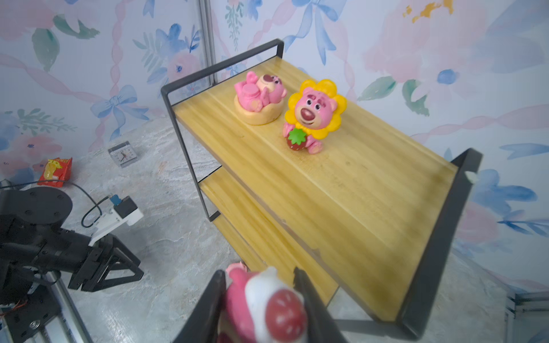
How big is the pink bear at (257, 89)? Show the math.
Physical size ≈ 5.4 cm
Endpoints: (238, 99), (280, 79)
Size in pixels = √((280 − 238)² + (99 − 79)²) = 47 px
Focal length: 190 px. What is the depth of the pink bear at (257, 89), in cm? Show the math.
Depth = focal length × physical size ÷ size in pixels = 190 × 5.4 ÷ 47 = 21.8 cm
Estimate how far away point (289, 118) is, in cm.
20.1
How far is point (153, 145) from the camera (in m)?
0.639
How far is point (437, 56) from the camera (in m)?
0.372
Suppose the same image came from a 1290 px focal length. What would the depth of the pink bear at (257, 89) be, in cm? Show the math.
Depth = focal length × physical size ÷ size in pixels = 1290 × 5.4 ÷ 47 = 148.2 cm
